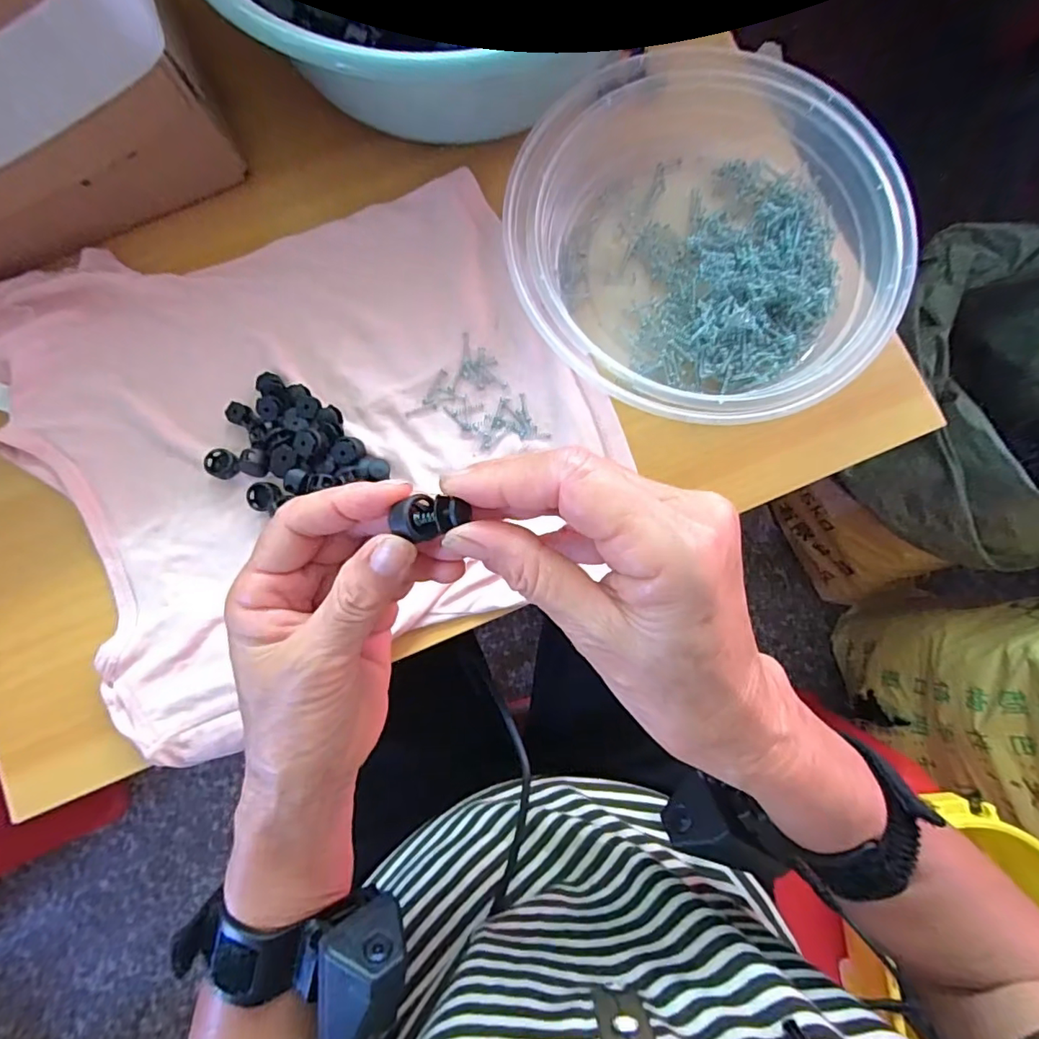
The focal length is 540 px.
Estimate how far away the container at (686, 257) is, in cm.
32.1
